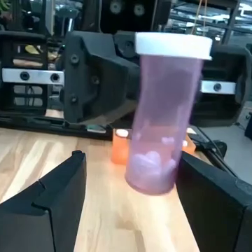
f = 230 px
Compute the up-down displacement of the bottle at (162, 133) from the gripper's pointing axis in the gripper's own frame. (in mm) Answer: Moving 22 mm up aligns it.
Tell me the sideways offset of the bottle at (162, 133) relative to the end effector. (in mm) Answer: 8 mm right to line up with the bottle at (162, 133).
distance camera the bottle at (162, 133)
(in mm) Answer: Close to 87 mm.
